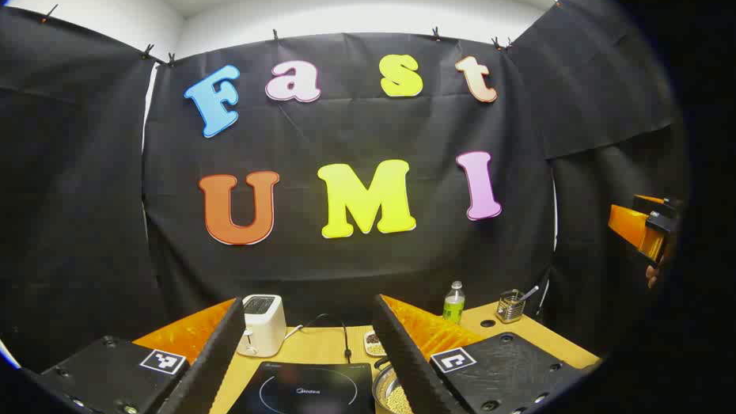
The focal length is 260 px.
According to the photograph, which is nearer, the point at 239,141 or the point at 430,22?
the point at 239,141

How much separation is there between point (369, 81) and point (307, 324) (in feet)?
3.61

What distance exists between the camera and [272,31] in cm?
90.9

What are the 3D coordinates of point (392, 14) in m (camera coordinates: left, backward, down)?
(-0.245, -1.127, -1.316)

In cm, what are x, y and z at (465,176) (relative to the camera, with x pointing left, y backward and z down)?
(-38.5, -92.9, -12.7)

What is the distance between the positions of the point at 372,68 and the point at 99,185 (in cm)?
120.6

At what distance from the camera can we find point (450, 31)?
1.07 m

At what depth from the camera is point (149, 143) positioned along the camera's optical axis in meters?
0.74

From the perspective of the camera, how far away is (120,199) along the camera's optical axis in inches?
23.14

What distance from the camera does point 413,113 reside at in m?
0.94

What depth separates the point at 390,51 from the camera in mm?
946

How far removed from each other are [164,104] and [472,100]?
1383mm

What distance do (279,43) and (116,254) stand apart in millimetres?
1213

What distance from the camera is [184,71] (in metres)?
0.78

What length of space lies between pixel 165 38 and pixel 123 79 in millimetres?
957

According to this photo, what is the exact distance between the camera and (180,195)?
771mm

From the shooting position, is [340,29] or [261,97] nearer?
[261,97]

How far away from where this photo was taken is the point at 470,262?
90.1cm

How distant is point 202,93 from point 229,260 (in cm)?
80.6

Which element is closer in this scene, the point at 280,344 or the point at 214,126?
the point at 280,344

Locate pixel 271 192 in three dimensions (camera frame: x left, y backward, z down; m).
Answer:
(0.341, -0.844, -0.055)

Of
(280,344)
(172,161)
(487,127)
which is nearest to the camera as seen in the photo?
(280,344)

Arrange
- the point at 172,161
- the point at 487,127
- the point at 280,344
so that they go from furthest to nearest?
the point at 487,127 → the point at 172,161 → the point at 280,344
